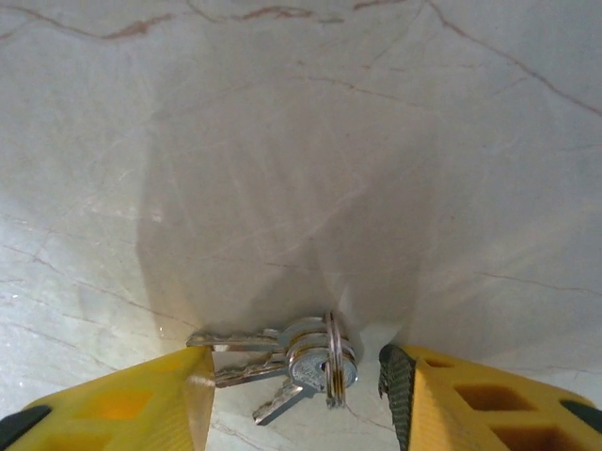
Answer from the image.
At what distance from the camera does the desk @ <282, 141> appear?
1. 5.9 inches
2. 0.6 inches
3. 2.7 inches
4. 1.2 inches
3

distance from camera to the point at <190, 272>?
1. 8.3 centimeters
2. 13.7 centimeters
1

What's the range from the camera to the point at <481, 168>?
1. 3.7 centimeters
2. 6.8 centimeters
2

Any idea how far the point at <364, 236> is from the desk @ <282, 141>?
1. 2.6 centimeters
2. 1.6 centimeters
1

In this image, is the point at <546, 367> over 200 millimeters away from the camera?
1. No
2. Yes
1

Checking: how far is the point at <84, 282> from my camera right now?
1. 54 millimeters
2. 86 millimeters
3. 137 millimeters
2

